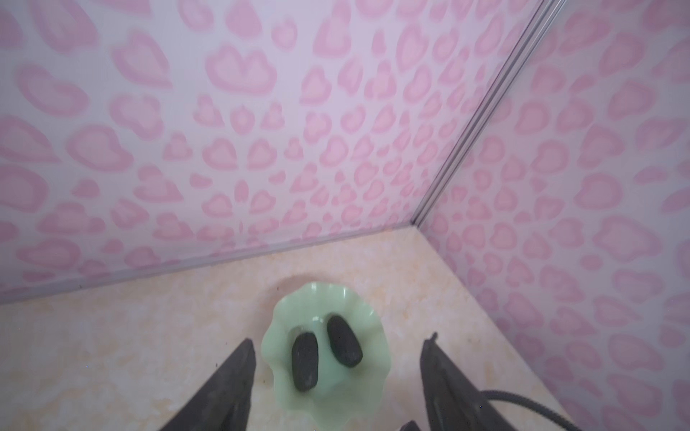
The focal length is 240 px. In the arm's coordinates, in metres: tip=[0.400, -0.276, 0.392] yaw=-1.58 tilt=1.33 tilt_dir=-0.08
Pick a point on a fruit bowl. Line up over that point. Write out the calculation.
Fruit bowl: pixel (346, 394)
Going straight down, the gripper lands: below the image
Error right in the image ≈ 0.124 m
Error up in the image ≈ 0.088 m
Image right, in the arm's axes = (cos(yaw), sin(yaw)) = (cos(-1.58), sin(-1.58)) = (-0.009, -1.000)
Image up, in the arm's axes = (-sin(yaw), cos(yaw)) = (1.000, -0.009)
Move = error right × image right + error up × image up = 0.124 × (-0.009, -1.000) + 0.088 × (1.000, -0.009) = (0.087, -0.125) m
New position = tip + move = (0.400, -0.276) + (0.087, -0.125) = (0.487, -0.401) m
Length of the move = √(0.087² + (-0.125)²) = 0.152 m
Lined up before moving (within 0.02 m)? 0.152 ≥ 0.02, so no
